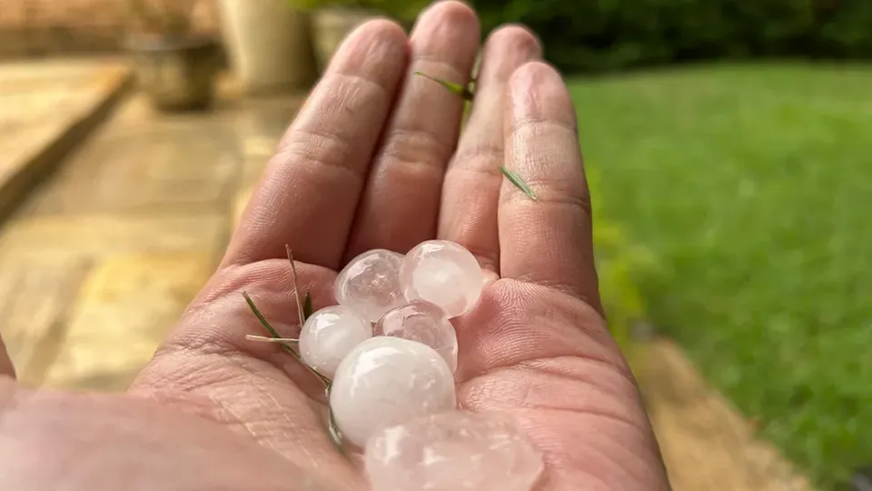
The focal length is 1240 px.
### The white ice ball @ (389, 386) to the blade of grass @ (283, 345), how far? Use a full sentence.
The real-world distance between the white ice ball @ (389, 386) and the blade of grass @ (283, 345) is approximately 3.1 cm.

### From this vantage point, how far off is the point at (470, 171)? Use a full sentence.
Along the camera's viewing axis, the point at (470, 171) is 30.4 cm out.

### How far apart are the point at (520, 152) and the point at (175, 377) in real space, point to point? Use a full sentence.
A straight line from the point at (520, 152) to the point at (175, 377) would be 9.8 cm long.

